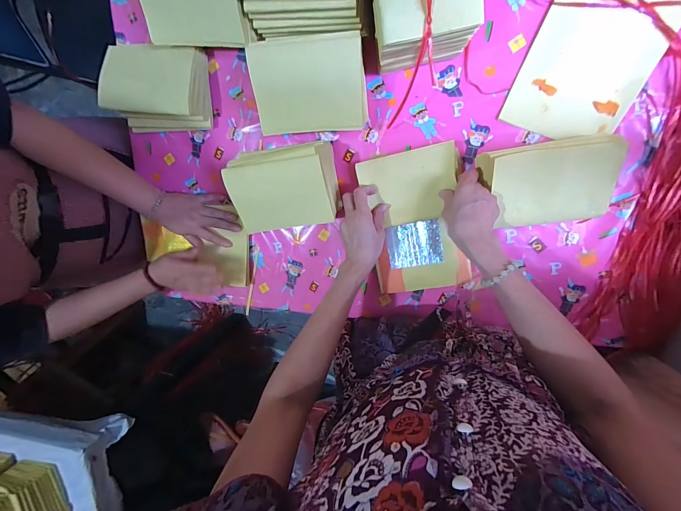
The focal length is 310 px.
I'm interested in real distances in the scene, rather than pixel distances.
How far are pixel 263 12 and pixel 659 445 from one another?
666mm

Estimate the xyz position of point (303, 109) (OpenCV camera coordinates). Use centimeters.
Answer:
(-6.0, -23.6, 49.6)

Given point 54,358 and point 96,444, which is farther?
point 54,358

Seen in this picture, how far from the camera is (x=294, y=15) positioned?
447mm

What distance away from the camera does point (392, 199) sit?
0.524 metres

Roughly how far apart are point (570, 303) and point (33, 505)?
1295mm

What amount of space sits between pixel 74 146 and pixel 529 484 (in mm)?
689

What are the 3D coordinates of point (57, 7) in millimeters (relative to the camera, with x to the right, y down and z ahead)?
(-825, -721, 894)

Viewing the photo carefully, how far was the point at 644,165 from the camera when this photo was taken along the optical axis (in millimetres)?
459

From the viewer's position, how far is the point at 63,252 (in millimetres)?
552

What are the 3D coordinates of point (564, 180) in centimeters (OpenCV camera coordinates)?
(31.4, -10.5, 43.1)

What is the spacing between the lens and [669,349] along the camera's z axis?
0.501m

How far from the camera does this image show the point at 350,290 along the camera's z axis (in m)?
0.458

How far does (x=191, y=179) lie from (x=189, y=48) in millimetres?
217

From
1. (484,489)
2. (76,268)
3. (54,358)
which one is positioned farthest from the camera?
(54,358)

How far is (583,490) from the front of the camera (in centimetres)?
19.0

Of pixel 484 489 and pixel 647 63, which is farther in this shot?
pixel 647 63

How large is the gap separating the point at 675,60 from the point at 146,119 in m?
0.830

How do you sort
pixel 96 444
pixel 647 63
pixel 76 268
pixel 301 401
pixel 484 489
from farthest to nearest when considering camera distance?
pixel 96 444
pixel 76 268
pixel 647 63
pixel 301 401
pixel 484 489

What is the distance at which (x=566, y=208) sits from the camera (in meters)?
0.450

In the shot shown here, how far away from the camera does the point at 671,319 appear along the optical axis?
19.22 inches

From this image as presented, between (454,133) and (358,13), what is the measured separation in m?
0.225

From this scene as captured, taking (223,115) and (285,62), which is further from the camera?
(223,115)
